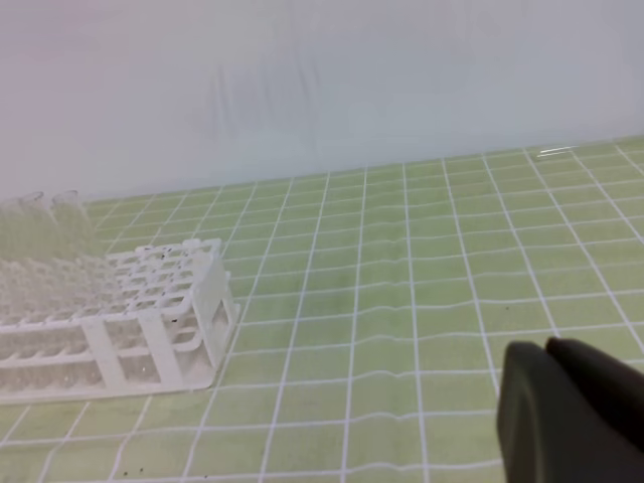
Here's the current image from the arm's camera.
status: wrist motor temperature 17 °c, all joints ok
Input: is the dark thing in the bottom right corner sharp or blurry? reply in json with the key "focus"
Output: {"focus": "blurry"}
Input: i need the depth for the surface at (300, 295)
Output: 20.1 in
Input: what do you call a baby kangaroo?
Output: a joey
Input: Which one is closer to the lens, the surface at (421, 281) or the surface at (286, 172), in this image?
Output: the surface at (421, 281)
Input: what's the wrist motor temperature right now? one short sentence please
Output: the wrist motor is at 17 °c.
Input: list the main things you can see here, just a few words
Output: white rack, clear tubes, green grid mat, dark gripper
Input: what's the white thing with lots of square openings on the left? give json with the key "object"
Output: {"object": "test tube rack"}
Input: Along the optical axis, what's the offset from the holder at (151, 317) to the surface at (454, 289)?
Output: 3.4 in
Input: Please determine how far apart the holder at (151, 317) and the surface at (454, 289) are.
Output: 9.2 in
